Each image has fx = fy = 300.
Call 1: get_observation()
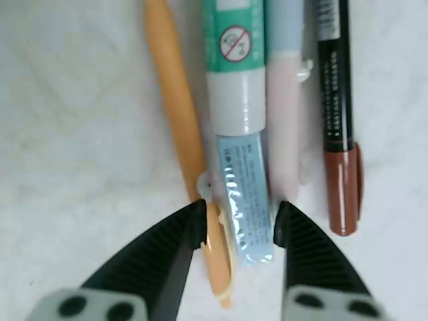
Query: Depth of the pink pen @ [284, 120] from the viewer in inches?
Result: 5.4
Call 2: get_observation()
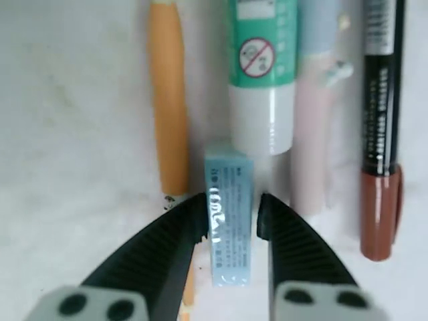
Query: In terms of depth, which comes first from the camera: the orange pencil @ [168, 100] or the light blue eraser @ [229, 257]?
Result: orange pencil
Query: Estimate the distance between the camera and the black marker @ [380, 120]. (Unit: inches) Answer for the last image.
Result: 5.0
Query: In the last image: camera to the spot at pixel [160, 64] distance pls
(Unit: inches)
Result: 4.7
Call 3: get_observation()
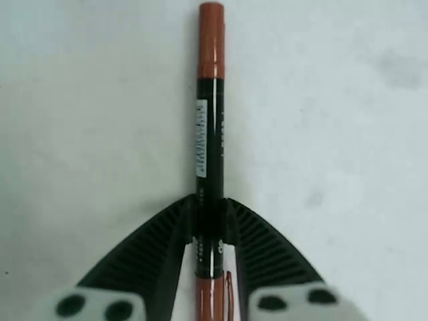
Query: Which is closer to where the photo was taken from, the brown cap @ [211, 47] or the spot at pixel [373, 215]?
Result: brown cap @ [211, 47]
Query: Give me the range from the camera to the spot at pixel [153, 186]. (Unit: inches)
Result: 5.6
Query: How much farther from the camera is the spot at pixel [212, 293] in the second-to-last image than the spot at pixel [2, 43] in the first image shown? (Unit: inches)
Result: 2.1
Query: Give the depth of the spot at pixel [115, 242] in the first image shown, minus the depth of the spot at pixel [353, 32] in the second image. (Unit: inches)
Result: 2.0
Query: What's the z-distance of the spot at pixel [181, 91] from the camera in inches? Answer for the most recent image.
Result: 5.4
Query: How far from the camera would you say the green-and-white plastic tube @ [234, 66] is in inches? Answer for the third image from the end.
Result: 4.8
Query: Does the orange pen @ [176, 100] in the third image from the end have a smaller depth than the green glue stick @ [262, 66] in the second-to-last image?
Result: nope
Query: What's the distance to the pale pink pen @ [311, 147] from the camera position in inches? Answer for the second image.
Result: 5.2
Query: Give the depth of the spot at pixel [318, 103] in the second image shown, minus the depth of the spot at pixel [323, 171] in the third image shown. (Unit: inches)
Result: -0.9
